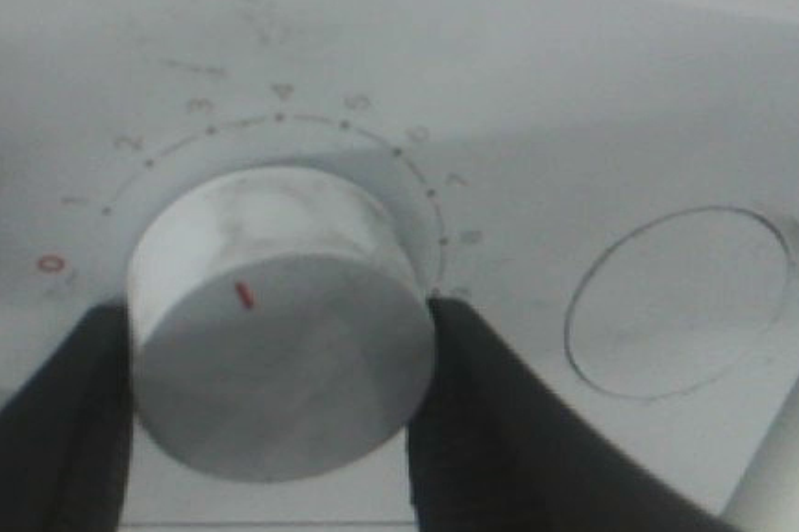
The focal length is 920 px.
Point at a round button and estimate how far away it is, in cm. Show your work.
Pixel: (283, 327)
Edges: (272, 168), (290, 478)
Size in the image = √((290 - 272)² + (478 - 168)²) = 311 px
Real size ≈ 3.8 cm
Distance from the camera = focal length × real size / size in the image = 920 × 3.8 / 311 = 11.2 cm
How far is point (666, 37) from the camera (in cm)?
11.5
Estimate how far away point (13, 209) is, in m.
0.110
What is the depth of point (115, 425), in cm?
10.6
